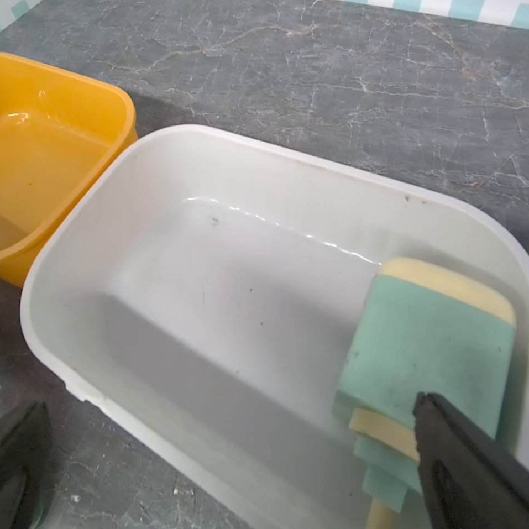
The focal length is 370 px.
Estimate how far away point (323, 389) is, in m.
0.211
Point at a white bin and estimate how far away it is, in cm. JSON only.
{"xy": [197, 283], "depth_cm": 26.1}
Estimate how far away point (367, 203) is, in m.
0.216
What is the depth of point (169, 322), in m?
0.249
